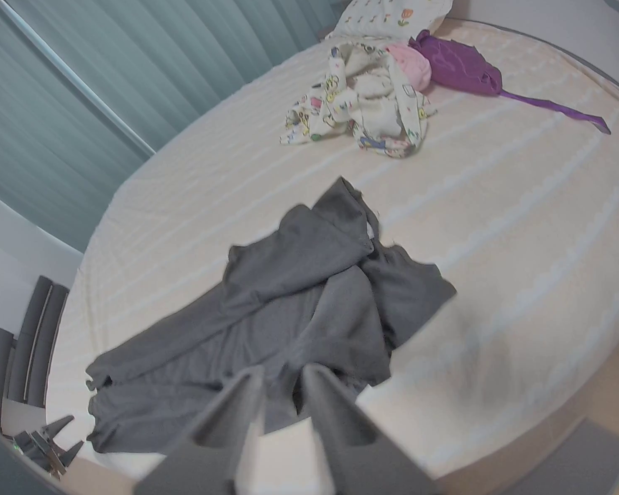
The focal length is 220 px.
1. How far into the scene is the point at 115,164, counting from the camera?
121.9 centimeters
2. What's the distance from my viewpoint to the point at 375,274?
20.3 centimeters
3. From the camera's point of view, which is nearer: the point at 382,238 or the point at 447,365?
The point at 447,365
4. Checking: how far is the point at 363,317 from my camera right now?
15.1 centimeters
